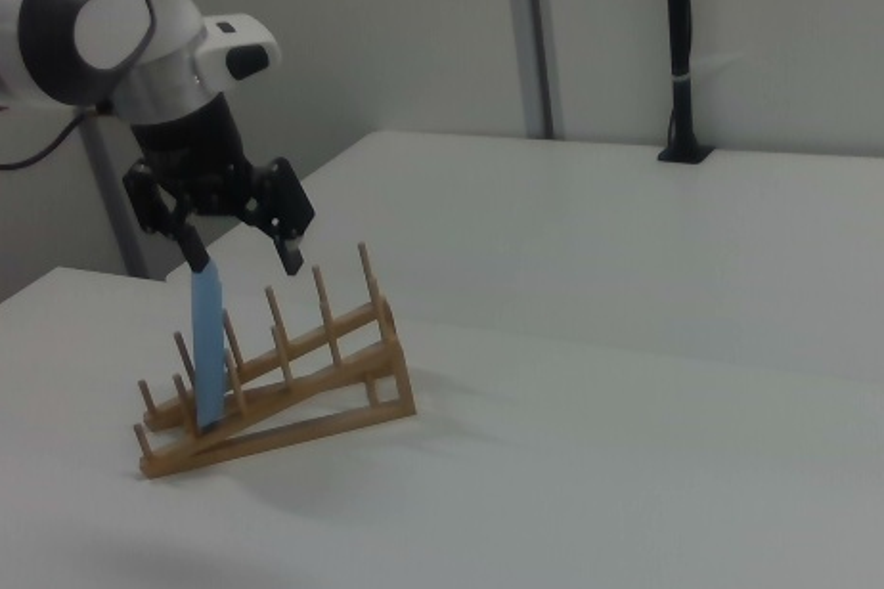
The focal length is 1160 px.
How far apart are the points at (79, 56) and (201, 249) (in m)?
0.295
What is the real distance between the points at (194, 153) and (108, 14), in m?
0.153
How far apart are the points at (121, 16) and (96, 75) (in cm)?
4.3
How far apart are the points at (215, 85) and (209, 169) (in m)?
0.067
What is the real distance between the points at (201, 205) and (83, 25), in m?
0.234
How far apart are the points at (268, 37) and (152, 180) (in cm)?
16.6
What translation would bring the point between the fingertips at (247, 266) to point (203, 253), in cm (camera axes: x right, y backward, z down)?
-4.1, -1.2, -1.3
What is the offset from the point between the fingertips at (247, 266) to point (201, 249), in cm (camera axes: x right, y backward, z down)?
-4.2, -0.9, -1.6
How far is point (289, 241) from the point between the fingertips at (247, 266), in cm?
6.6
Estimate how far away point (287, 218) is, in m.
0.935
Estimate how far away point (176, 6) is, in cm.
82.7
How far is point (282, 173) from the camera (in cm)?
92.2
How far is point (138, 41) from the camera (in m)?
0.773
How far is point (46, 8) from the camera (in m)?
0.716
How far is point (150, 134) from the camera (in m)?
0.875
